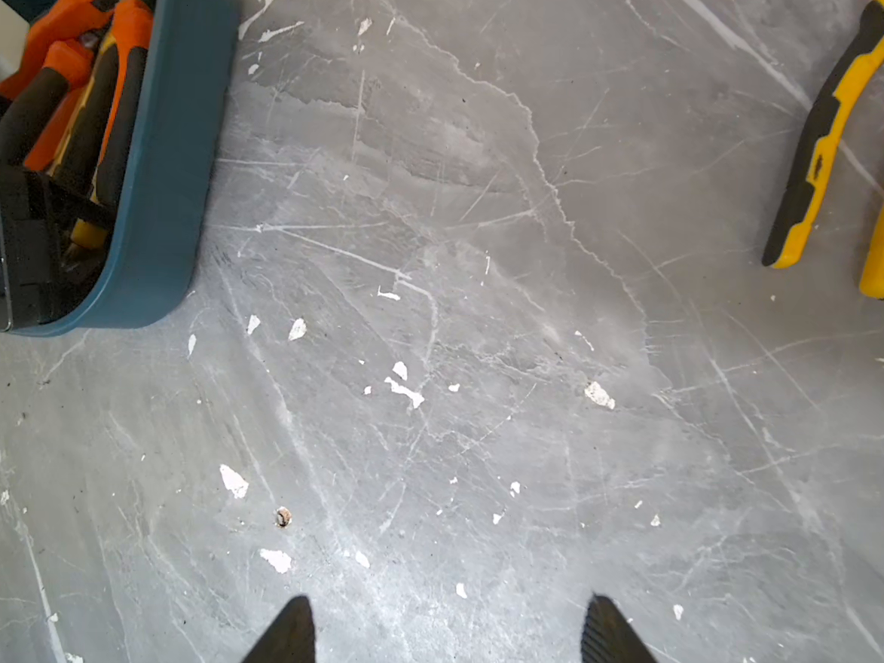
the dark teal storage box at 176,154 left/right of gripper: Left
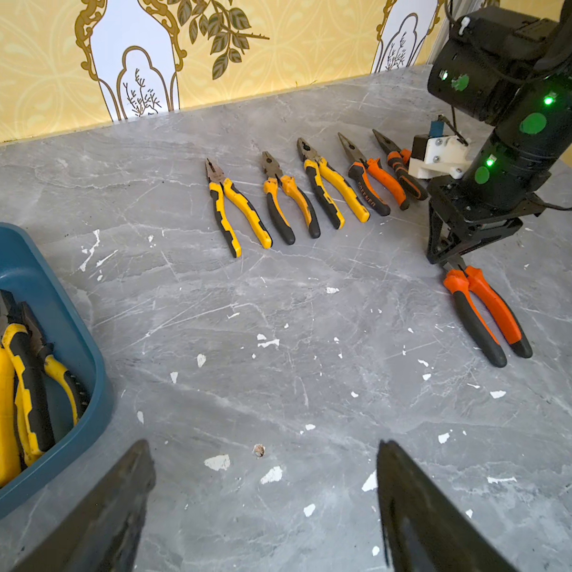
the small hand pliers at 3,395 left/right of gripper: Left
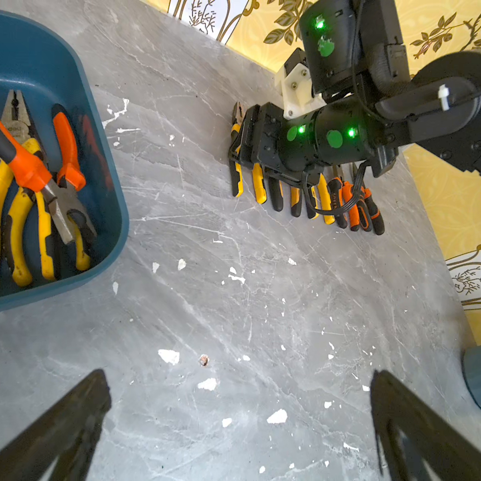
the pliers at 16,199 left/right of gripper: Left
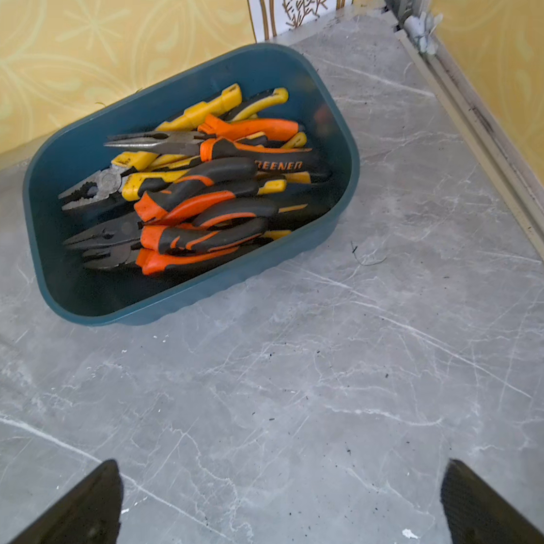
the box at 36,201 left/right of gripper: Left
